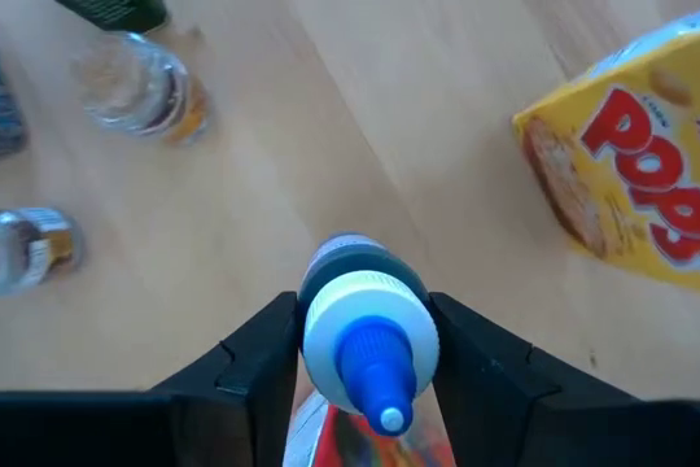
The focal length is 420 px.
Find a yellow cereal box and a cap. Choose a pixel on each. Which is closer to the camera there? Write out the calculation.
Yellow cereal box: pixel (626, 143), depth ≈ 12.6 cm
Cap: pixel (373, 361), depth ≈ 6.8 cm
Compare the depths: 6.8 < 12.6
Answer: cap
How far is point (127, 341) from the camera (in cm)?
23.5
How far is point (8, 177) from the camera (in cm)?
23.5
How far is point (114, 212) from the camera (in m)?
0.229
